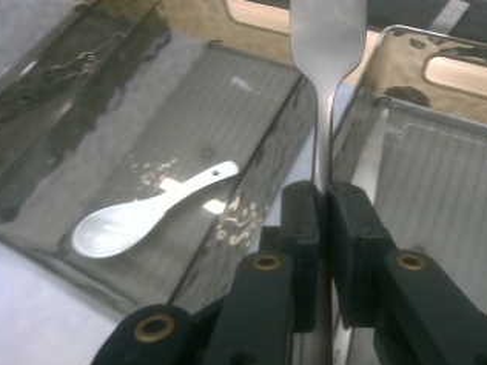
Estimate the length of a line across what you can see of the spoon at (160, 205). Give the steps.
True span ≈ 13.5 cm
Edge pixels: (74, 249), (238, 167)
Span in pixels = √((238 − 74)² + (249 − 167)²) = 183 px
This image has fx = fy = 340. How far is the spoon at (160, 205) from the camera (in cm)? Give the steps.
Distance = focal length × true span / span in pixels = 340 × 13.5 / 183 = 25.1 cm
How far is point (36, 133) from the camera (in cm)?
33.2
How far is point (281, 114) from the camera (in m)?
0.218
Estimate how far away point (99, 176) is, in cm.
30.0
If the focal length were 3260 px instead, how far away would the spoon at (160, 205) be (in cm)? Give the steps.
Distance = focal length × true span / span in pixels = 3260 × 13.5 / 183 = 240.5 cm
